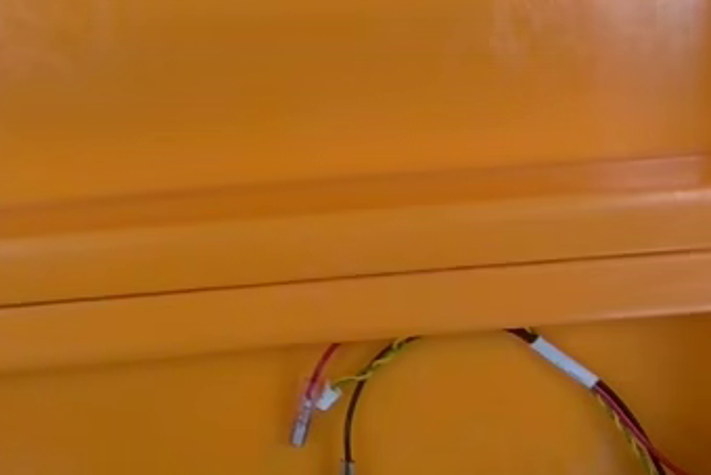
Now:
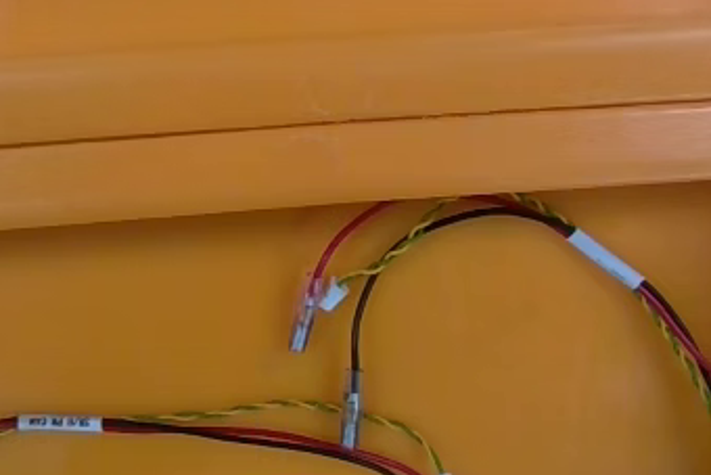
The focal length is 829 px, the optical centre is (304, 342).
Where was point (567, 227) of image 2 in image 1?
[530, 334]
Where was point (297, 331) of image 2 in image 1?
[297, 428]
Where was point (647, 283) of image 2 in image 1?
[601, 382]
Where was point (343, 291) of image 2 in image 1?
[337, 393]
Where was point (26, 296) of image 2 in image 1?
[61, 400]
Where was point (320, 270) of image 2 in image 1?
[316, 376]
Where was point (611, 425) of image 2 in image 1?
out of view
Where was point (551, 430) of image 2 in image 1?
out of view
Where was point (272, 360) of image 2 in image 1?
[276, 453]
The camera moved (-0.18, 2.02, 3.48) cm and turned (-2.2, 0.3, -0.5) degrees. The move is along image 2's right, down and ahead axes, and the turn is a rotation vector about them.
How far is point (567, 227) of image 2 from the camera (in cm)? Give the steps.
In image 1: (530, 334)
Lens distortion: small
Without the rotation = (530, 334) rotated by (2.2, -0.3, 0.5) degrees = (526, 304)
Shift in y = 304 - 227 = 77 px
Pixels from centre = 304 - 342 = -38 px
Depth = (focal length * move down - pixels from centre * move ahead) / shift = (829 * 2.02 - (-38) * 3.48) / 77 = (1674.58 - (-132.24)) / 77 = 1806.82 / 77 = 23.5 cm
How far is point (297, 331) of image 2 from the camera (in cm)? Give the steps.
In image 1: (297, 428)
Lens distortion: small
Without the rotation = (297, 428) rotated by (2.2, -0.3, 0.5) degrees = (292, 396)
Shift in y = 396 - 331 = 65 px
Pixels from centre = 396 - 342 = 54 px
Depth = (focal length * move down - pixels from centre * move ahead) / shift = (829 * 2.02 - 54 * 3.48) / 65 = (1674.58 - 187.92) / 65 = 1486.66 / 65 = 22.9 cm
